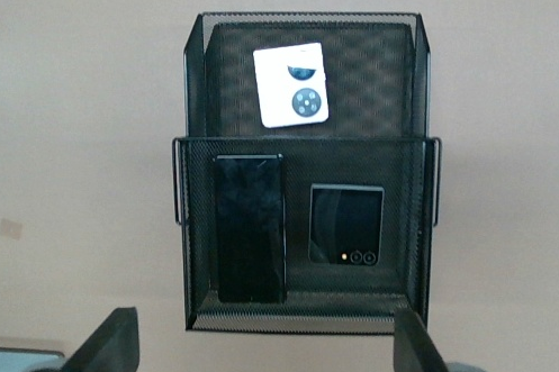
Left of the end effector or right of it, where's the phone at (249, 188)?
Going by the photo, left.
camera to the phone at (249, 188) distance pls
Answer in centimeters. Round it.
Depth: 44 centimetres.
